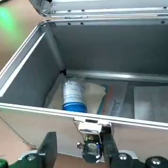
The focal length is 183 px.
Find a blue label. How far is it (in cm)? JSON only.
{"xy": [74, 96], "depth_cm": 26.6}
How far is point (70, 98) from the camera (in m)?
0.263
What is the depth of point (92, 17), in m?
0.260
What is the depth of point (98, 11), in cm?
26.3
